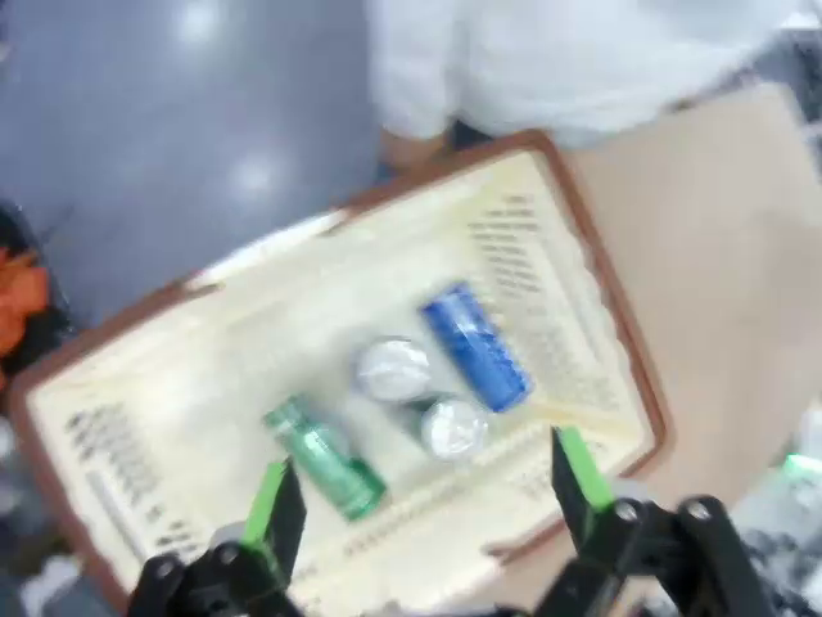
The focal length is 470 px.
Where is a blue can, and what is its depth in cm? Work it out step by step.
Pixel: (455, 315)
Edges: (441, 293), (513, 404)
Span in pixels = sqrt((513 - 441)^2 + (404 - 293)^2) = 132 px
Physical span ≈ 12.5 cm
Depth = focal length * physical span / span in pixels = 470 * 12.5 / 132 = 44.5 cm
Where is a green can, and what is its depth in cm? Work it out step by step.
Pixel: (341, 474)
Edges: (279, 407), (373, 509)
Span in pixels = sqrt((373 - 279)^2 + (509 - 407)^2) = 139 px
Physical span ≈ 12.1 cm
Depth = focal length * physical span / span in pixels = 470 * 12.1 / 139 = 40.9 cm
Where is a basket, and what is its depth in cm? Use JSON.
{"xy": [138, 420], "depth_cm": 37.9}
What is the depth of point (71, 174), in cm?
104.1
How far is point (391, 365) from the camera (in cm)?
42.6
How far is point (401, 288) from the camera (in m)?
0.453
